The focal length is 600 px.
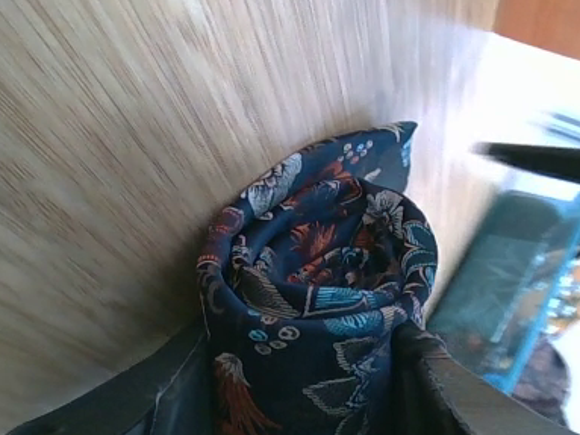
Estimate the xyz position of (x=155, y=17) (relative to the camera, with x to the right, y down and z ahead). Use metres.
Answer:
(-0.021, -0.031, 0.095)

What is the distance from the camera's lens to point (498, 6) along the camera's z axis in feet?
0.91

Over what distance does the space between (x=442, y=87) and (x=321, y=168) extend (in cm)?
11.6

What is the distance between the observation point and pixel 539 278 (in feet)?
1.63

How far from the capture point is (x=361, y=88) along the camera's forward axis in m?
0.18

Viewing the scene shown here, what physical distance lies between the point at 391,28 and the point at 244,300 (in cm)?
10.2

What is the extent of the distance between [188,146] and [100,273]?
0.03 m

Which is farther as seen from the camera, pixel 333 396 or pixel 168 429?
pixel 333 396

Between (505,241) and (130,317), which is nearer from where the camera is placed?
(130,317)

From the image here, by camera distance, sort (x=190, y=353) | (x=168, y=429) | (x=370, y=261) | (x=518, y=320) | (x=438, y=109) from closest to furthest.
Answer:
(x=168, y=429), (x=190, y=353), (x=370, y=261), (x=438, y=109), (x=518, y=320)

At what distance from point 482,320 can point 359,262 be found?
37.3cm

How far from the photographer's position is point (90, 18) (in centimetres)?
8.5

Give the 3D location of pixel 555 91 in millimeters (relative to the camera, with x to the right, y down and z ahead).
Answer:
(291, -138, 644)

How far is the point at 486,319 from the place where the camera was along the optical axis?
488 millimetres

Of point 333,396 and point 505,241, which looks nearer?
point 333,396

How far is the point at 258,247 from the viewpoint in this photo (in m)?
0.14

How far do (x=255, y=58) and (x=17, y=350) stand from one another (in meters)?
0.07

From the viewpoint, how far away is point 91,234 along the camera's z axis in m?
0.10

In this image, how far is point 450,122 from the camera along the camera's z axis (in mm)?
290

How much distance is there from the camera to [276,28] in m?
0.13

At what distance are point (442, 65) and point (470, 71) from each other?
51mm

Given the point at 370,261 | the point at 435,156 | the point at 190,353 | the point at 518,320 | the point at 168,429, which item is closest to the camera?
the point at 168,429

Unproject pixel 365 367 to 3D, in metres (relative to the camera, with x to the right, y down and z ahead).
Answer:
(0.013, 0.026, 0.099)
